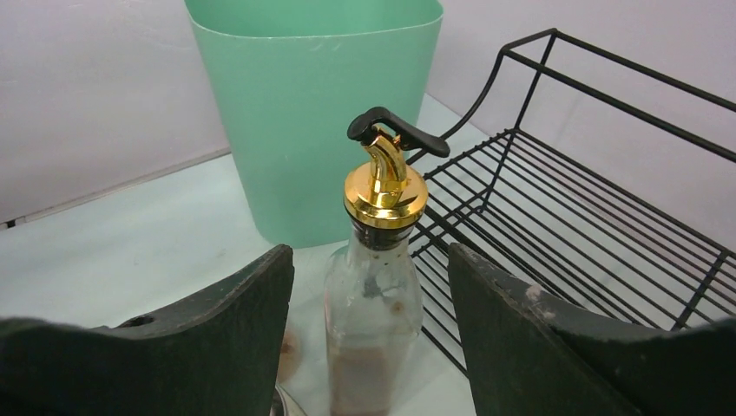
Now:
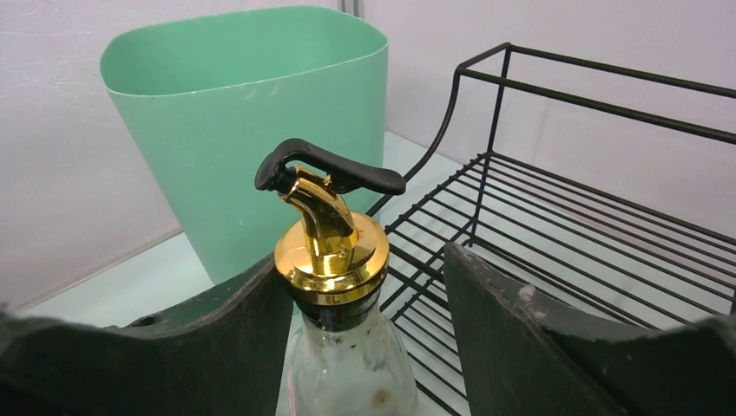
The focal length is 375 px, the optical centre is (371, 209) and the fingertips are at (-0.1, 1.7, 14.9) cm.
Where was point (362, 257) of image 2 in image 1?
[406, 199]
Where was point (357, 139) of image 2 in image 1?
[399, 97]
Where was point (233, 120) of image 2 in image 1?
[298, 68]
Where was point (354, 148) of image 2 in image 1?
[396, 106]
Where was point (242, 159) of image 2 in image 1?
[299, 102]
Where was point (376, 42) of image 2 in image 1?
[432, 12]
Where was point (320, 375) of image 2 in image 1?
[356, 282]
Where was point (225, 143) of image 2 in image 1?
[287, 86]
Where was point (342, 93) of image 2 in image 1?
[395, 57]
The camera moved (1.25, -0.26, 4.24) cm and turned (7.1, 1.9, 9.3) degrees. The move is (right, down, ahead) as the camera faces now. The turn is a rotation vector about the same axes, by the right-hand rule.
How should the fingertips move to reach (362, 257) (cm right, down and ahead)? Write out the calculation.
Match in image 1: (406, 199)
Lens distortion: small
With the camera's turn undone = (406, 199) rotated by (-7.1, -1.9, -9.3) degrees = (395, 241)
Disparity in x = 395 - 362 = 33 px
Pixels from centre = 395 - 371 = 24 px
Depth = (focal length × move right - pixels from centre × move ahead) / disparity = (375 × 1.25 - 24 × 4.24) / 33 = (468.75 - 101.76) / 33 = 366.99 / 33 = 11.1 cm
Right of the camera = (x - centre x) × depth / focal length = (362 - 371) × 11.1 / 375 = -0.3 cm
Down from the camera = (y - centre y) × depth / focal length = (257 - 209) × 11.1 / 375 = 1.4 cm
Offset = (right, down, depth) - fingertips = (-0.3, 1.4, 11.1) - (-0.1, 1.7, 14.9) = (-0.2, -0.3, -3.8) cm
Between the fingers? no
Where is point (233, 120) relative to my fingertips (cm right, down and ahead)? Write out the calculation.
Match in image 1: (298, 68)
Lens distortion: small
With the camera's turn undone = (298, 68) rotated by (-7.1, -1.9, -9.3) degrees = (270, 132)
Disparity in x = 270 - 233 = 37 px
Pixels from centre = 270 - 371 = -101 px
Depth = (focal length × move right - pixels from centre × move ahead) / disparity = (375 × 1.25 - (-101) × 4.24) / 37 = (468.75 - (-428.24)) / 37 = 896.99 / 37 = 24.2 cm
Right of the camera = (x - centre x) × depth / focal length = (233 - 371) × 24.2 / 375 = -8.9 cm
Down from the camera = (y - centre y) × depth / focal length = (120 - 209) × 24.2 / 375 = -5.7 cm
Offset = (right, down, depth) - fingertips = (-8.9, -5.7, 24.2) - (-0.1, 1.7, 14.9) = (-8.8, -7.4, 9.3) cm
Between the fingers? no
